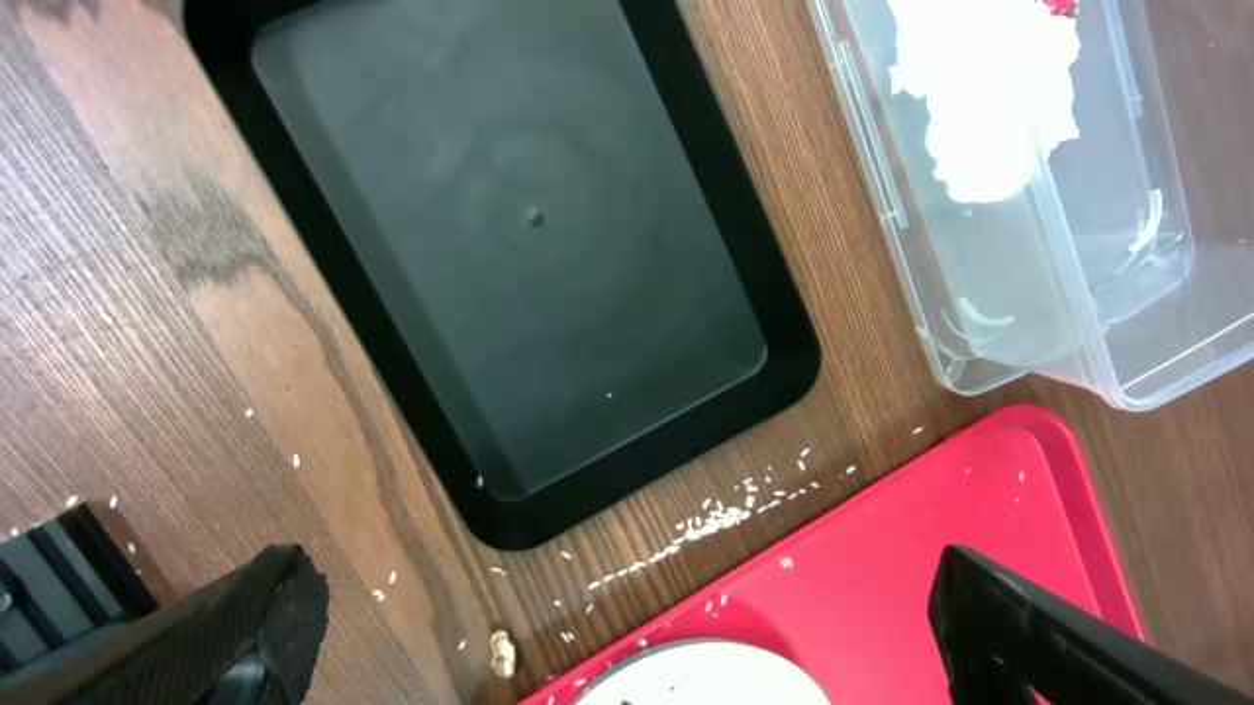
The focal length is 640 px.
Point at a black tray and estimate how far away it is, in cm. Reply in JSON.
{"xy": [490, 136], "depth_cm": 30.2}
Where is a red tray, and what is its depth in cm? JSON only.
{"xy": [825, 598], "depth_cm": 37.3}
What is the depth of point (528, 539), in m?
0.323
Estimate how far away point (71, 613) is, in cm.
27.6
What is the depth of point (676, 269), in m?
0.329
